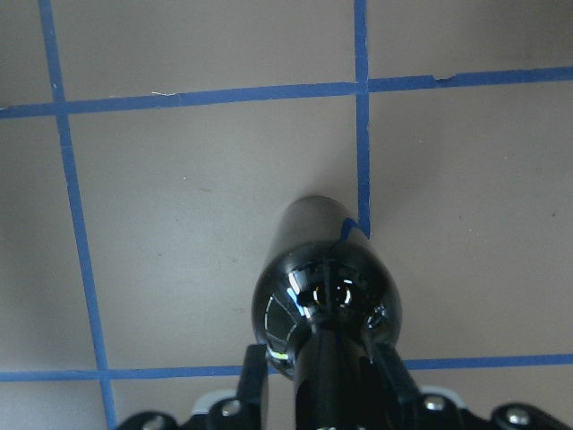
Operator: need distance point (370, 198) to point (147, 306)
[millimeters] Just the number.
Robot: 216
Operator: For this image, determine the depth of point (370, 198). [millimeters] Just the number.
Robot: 338
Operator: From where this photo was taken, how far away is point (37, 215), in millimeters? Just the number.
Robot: 353
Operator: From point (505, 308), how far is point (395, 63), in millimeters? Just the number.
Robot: 225
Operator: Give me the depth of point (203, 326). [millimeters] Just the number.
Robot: 368
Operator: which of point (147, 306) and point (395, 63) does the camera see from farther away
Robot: point (147, 306)
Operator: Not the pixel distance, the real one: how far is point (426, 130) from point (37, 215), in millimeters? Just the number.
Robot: 332
